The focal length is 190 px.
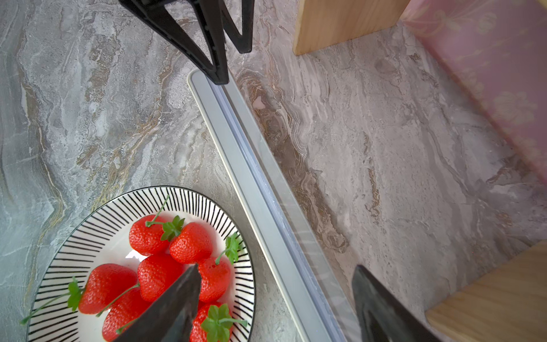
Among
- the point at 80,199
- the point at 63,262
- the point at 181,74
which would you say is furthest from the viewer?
the point at 181,74

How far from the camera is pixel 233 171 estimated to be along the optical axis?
0.196m

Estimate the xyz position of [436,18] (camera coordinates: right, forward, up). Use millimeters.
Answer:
(277, 325, 237)

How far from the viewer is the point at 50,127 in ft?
0.864

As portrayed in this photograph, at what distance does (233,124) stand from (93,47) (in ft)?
0.950

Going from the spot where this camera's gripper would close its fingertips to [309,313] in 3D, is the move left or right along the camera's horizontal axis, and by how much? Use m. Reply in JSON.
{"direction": "right", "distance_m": 0.030}

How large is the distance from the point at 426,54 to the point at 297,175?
0.315 m

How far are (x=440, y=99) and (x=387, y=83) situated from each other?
88 mm

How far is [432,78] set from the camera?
32.2 centimetres

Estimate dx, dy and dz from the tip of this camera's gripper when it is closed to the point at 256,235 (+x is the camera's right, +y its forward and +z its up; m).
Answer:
(-0.017, 0.087, -0.010)

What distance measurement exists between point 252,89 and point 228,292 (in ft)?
0.839

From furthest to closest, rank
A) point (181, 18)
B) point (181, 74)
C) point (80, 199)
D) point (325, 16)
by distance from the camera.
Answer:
1. point (181, 18)
2. point (181, 74)
3. point (325, 16)
4. point (80, 199)

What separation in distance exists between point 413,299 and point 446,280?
50mm

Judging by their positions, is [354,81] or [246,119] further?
[354,81]

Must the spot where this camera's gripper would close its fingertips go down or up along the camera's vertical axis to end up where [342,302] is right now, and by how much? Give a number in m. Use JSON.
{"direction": "down", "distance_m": 0.060}

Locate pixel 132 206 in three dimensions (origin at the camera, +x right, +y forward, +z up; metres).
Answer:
(-0.157, 0.213, -0.040)

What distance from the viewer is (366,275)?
0.277 ft

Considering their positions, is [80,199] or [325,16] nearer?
[80,199]

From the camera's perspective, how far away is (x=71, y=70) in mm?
289

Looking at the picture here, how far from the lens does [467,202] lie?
0.265m

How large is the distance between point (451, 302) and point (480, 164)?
191 mm

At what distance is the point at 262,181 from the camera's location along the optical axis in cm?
19.4

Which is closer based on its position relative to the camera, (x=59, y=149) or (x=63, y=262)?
(x=63, y=262)

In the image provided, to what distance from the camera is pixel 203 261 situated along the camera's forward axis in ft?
0.655

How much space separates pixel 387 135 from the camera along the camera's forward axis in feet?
0.943

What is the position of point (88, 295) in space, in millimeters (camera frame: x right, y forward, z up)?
(-170, 176, -109)

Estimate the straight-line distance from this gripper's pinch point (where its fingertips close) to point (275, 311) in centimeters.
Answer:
16.0
